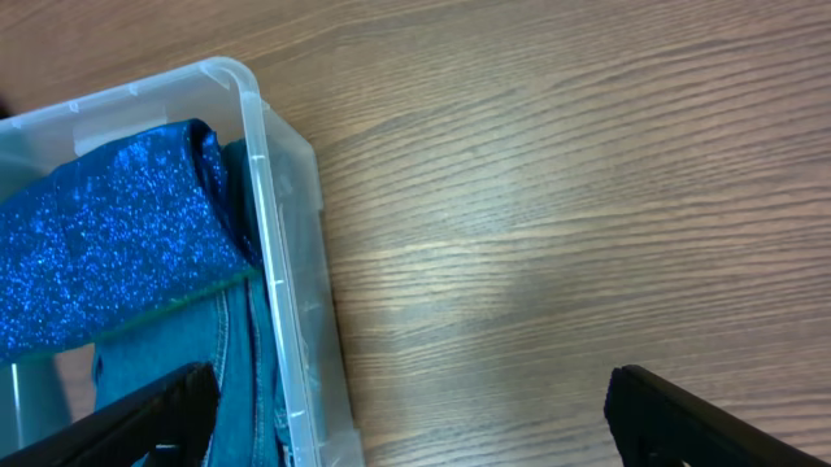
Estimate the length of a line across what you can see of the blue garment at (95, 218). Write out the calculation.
Physical size: about 12.5 cm
Opposite edges: (74, 162), (135, 322)
Size in the image = sqrt((135 - 74)^2 + (322 - 162)^2) = 171 px
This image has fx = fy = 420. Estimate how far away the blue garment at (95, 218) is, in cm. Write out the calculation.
Distance from the camera = focal length * physical size / size in the image = 420 * 12.5 / 171 = 30.7 cm
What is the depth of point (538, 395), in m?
0.355
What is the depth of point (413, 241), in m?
0.383
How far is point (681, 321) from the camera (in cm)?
33.6
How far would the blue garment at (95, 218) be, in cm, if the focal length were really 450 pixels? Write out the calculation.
Distance from the camera = focal length * physical size / size in the image = 450 * 12.5 / 171 = 32.9 cm
